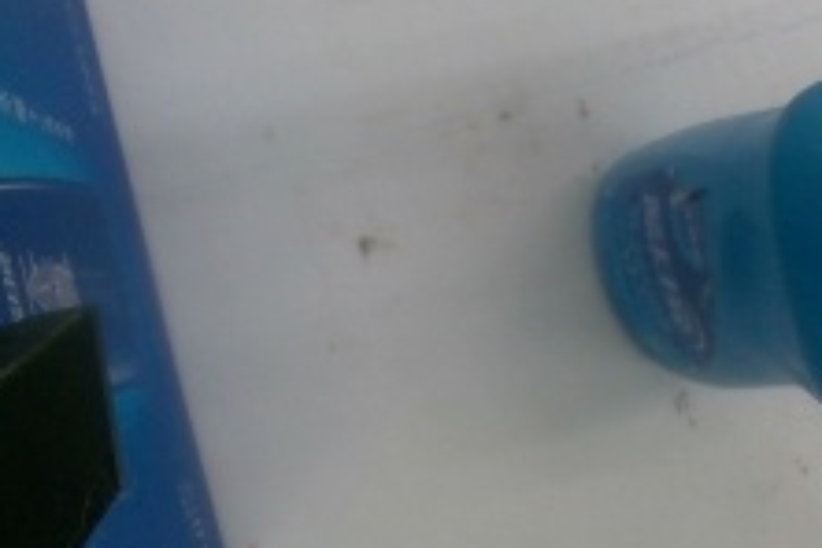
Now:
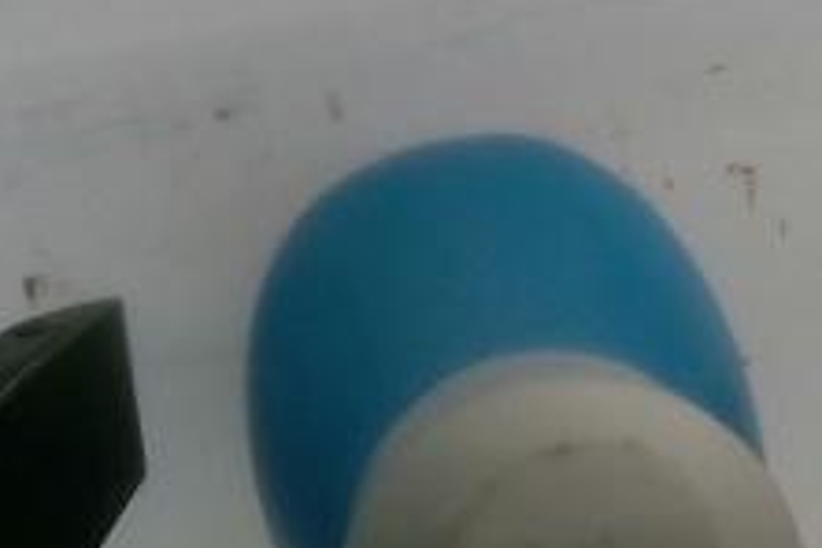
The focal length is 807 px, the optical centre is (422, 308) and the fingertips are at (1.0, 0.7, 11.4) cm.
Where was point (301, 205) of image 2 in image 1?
[560, 179]
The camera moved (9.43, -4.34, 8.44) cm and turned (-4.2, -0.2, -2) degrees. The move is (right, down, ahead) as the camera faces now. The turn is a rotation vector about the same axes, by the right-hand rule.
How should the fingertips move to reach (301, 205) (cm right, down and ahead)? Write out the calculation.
Match in image 1: (560, 179)
Lens distortion: small
Without the rotation = (560, 179) rotated by (4.2, 0.2, 2) degrees = (570, 122)
Parallax in x = 570 - 301 = 269 px
Pixels from centre = 570 - 422 = 148 px
Depth = (focal length * move right - pixels from centre * move ahead) / parallax = (807 * 9.43 - 148 * 8.44) / 269 = (7610.01 - 1249.12) / 269 = 6360.89 / 269 = 23.6 cm
Right of the camera = (x - centre x) * depth / focal length = (301 - 422) * 23.6 / 807 = -3.5 cm
Down from the camera = (y - centre y) * depth / focal length = (205 - 308) * 23.6 / 807 = -3.0 cm
Offset = (right, down, depth) - fingertips = (-3.5, -3.0, 23.6) - (1.0, 0.7, 11.4) = (-4.5, -3.7, 12.2) cm
Would closing now pinch that exact spot? no
